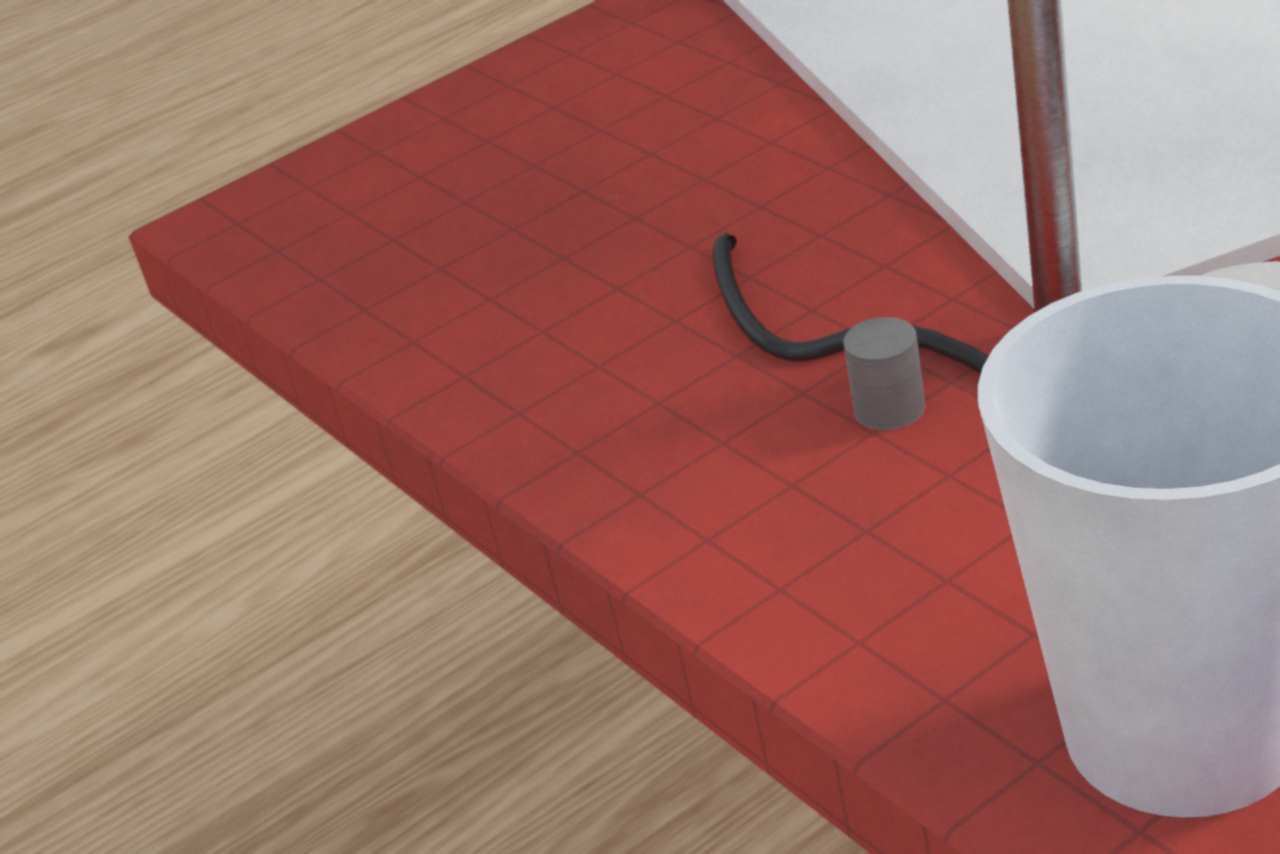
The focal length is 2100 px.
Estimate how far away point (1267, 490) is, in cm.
38.3
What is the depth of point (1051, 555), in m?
0.411
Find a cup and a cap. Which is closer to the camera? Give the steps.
Cup: pixel (1145, 562), depth: about 39.6 cm
Cap: pixel (884, 373), depth: about 56.3 cm
Comparison: 39.6 < 56.3
Closer: cup
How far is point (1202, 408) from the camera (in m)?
0.449
